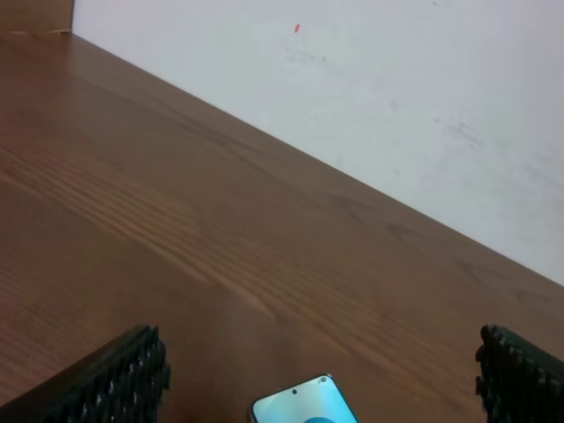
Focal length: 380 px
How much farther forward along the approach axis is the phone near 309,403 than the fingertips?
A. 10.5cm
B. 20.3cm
A. 10.5cm
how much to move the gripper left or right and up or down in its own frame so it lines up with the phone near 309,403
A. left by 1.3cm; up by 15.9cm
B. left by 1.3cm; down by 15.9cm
B. left by 1.3cm; down by 15.9cm
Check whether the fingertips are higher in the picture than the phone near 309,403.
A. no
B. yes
B. yes
